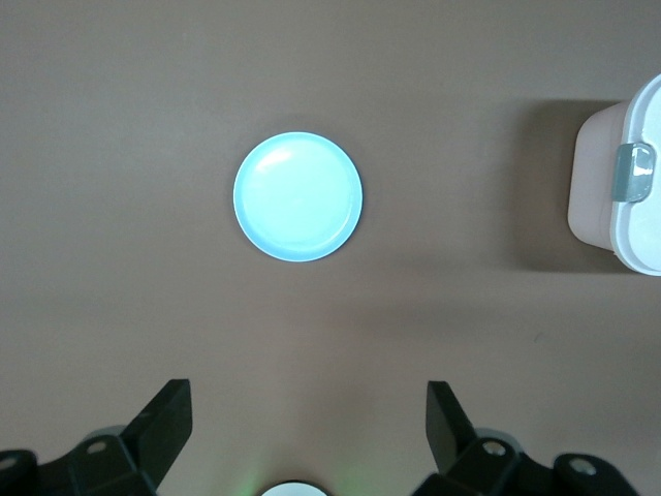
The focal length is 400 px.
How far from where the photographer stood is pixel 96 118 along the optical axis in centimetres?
57.2

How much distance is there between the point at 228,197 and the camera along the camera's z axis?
0.59m

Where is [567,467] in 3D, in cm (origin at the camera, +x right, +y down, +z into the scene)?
(5.7, 5.2, 9.7)

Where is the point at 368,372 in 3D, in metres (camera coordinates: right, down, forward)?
(0.055, 0.193, 0.643)

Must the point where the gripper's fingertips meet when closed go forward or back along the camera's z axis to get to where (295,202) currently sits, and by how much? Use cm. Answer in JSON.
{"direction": "forward", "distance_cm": 42.8}

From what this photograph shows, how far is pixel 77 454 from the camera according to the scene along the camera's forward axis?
0.10 m

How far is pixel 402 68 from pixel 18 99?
549mm

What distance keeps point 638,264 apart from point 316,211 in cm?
41.3

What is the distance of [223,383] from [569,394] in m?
0.57

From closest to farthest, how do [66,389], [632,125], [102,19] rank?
[632,125] < [102,19] < [66,389]

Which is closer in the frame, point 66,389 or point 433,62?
point 433,62

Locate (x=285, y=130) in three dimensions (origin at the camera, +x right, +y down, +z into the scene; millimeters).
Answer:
(-70, -177, 581)

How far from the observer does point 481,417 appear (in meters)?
0.66

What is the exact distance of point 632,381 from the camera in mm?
655

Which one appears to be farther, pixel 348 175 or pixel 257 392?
pixel 257 392

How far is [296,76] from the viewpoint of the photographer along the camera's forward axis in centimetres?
56.9

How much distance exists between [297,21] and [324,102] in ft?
0.38

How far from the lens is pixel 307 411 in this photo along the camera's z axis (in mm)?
652

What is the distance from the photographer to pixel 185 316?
0.62m

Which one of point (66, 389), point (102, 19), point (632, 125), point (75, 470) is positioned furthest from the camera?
point (66, 389)

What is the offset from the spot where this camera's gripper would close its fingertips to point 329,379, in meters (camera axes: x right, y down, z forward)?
(0.004, 0.143, 0.479)

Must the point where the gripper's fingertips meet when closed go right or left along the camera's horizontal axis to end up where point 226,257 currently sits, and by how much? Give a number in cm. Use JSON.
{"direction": "left", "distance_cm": 15.2}

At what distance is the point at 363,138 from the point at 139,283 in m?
0.40

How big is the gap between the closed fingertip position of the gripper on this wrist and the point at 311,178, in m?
0.46

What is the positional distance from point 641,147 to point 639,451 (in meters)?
0.54

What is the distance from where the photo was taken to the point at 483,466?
98mm

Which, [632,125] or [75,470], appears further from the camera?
[632,125]
